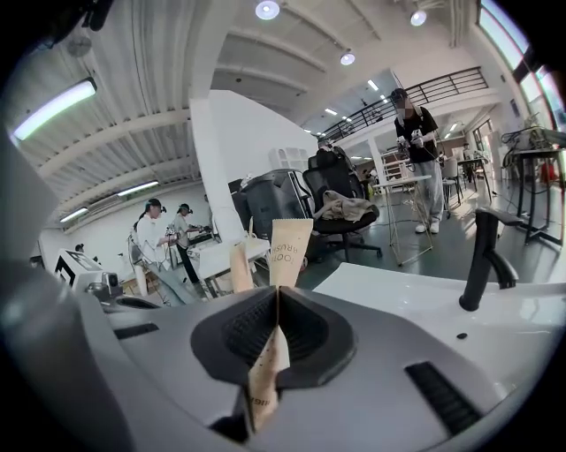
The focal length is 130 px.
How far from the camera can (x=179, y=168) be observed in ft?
9.90

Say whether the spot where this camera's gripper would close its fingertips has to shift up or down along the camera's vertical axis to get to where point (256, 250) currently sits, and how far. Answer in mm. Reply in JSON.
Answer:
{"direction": "down", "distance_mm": 130}

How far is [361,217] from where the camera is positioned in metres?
0.97

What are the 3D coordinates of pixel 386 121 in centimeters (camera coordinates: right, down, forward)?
(375.3, -358.4, 328.1)

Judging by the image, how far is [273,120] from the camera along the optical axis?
2860 mm

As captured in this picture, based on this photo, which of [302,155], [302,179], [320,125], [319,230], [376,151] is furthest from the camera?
[320,125]

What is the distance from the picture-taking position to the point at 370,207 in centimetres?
100.7

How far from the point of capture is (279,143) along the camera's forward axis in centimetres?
287.6

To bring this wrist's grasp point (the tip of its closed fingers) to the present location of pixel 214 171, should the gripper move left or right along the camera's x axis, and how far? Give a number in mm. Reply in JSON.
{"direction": "left", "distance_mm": 744}

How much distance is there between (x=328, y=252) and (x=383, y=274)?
1.13m

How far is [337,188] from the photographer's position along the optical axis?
4.434ft

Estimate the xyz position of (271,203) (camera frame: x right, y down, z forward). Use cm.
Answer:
(-8.3, -18.6, 128.4)

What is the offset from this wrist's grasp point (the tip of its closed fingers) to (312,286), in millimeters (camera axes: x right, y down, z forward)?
(274, 481, 930)

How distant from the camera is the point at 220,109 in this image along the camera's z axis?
6.917 ft

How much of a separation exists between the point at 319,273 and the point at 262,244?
655 mm

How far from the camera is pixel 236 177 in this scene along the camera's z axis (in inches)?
90.44

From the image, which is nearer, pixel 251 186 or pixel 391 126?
pixel 251 186

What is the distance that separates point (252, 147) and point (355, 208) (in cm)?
237.7

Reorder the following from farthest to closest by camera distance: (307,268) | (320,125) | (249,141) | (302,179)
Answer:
(320,125), (249,141), (302,179), (307,268)

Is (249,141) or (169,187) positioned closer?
(249,141)

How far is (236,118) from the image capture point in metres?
2.32

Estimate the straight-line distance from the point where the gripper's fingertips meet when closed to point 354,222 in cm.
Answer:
105.7

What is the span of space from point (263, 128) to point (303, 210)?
8.109 feet

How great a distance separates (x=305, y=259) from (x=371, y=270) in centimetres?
104.9

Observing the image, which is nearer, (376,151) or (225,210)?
(225,210)

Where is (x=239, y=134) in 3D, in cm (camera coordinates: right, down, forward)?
(-83.2, -177.9, 235.2)

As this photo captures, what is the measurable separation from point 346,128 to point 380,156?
2115 mm
